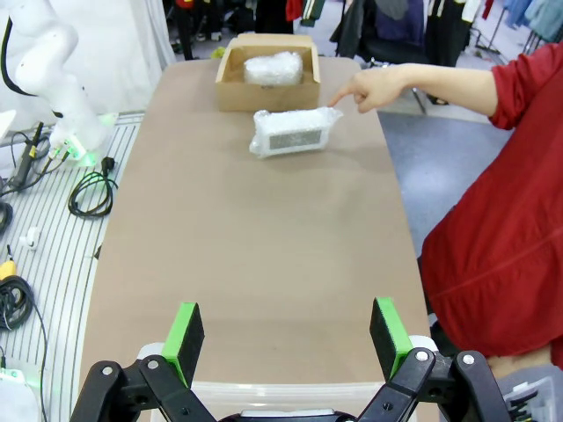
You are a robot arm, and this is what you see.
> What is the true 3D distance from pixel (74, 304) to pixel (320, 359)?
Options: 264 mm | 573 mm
573 mm
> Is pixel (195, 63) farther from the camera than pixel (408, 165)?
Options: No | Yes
No
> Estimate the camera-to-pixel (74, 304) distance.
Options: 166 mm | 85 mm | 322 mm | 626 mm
626 mm
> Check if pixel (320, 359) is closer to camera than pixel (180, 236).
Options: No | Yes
Yes
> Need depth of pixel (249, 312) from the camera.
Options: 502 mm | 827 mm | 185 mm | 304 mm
502 mm
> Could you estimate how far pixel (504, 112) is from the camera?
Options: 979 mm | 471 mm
471 mm
